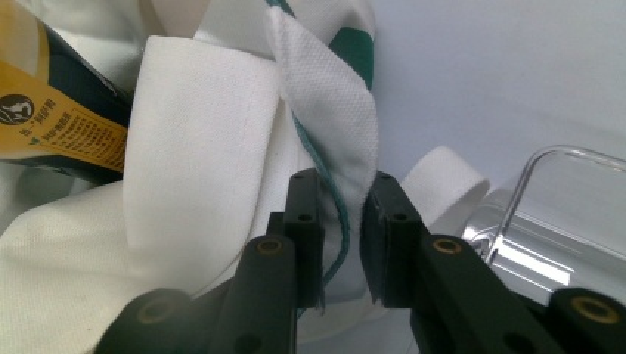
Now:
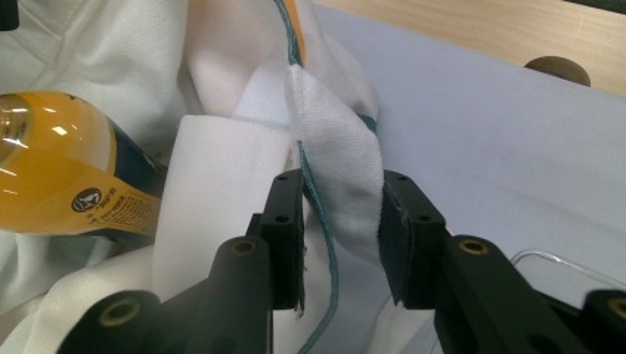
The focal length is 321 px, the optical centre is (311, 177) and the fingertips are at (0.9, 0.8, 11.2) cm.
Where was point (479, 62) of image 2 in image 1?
out of view
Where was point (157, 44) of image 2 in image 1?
out of view
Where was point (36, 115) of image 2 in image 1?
out of view
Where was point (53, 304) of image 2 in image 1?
[16, 241]
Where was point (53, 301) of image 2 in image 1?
[15, 238]
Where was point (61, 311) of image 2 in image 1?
[26, 248]
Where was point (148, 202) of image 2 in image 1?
[106, 128]
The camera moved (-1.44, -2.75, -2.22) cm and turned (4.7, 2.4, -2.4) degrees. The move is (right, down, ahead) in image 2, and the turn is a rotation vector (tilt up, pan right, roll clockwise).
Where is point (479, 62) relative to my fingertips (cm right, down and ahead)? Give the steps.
Match in image 1: out of view, so can't triangulate
Estimated depth ≈ 25.0 cm
Right of the camera = (x - centre x) · depth / focal length = (479 - 311) · 25.0 / 321 = 13.1 cm
Down from the camera = (y - centre y) · depth / focal length = (62 - 177) · 25.0 / 321 = -9.0 cm
From the fingertips = (right, down, depth) - fingertips = (13.1, -9.0, 25.0) - (0.9, 0.8, 11.2) = (12.2, -9.8, 13.8) cm
Between the fingers? no
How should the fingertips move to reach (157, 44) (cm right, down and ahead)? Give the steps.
Match in image 1: out of view, so can't triangulate
Estimated depth ≈ 18.5 cm
Right of the camera = (x - centre x) · depth / focal length = (157 - 311) · 18.5 / 321 = -8.9 cm
Down from the camera = (y - centre y) · depth / focal length = (44 - 177) · 18.5 / 321 = -7.7 cm
From the fingertips = (right, down, depth) - fingertips = (-8.9, -7.7, 18.5) - (0.9, 0.8, 11.2) = (-9.8, -8.5, 7.3) cm
Between the fingers? no
